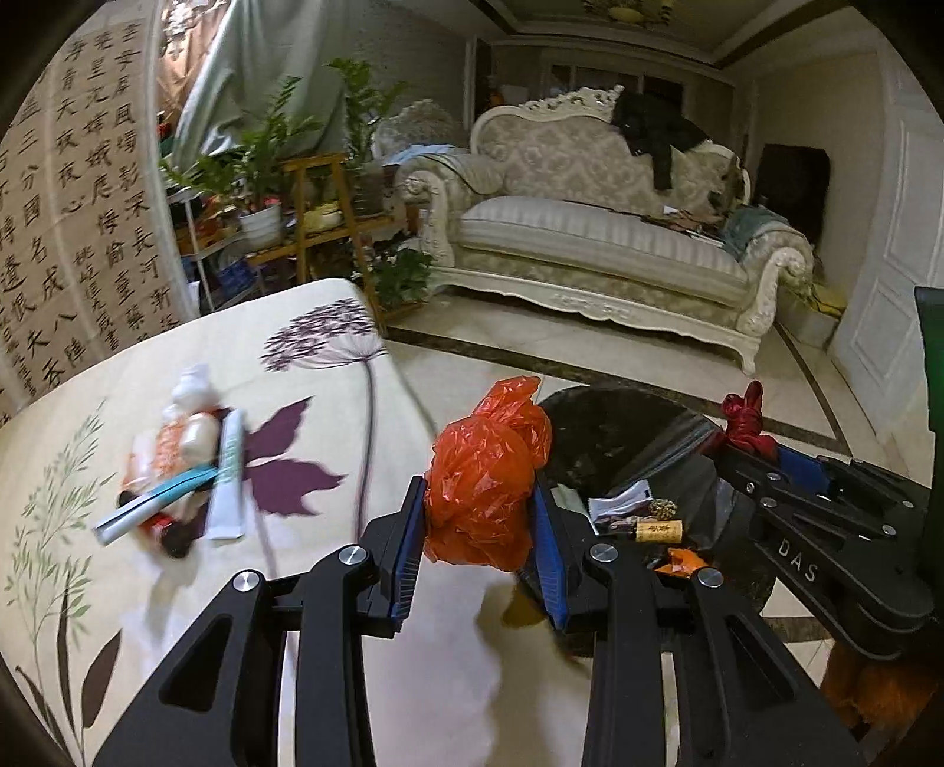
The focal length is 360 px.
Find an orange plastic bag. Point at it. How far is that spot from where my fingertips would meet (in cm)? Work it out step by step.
Where the fingertips would meet: at (475, 491), depth ≈ 13.1 cm
Orange plastic bag: at (479, 478), depth ≈ 10.4 cm
Forward = object depth − fingertip depth = 10.4 − 13.1 = -2.7 cm
Right of the fingertips ≈ 0.1 cm
Down from the fingertips ≈ -1.1 cm
Straight-line distance = √(forward² + right² + down²) = √((-2.7)² + 0.1² + (-1.1)²) = 2.9 cm
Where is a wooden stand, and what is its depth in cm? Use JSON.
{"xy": [296, 166], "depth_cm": 84.9}
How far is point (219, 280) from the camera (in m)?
1.079
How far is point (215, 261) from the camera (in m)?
1.043
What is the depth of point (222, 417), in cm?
22.2
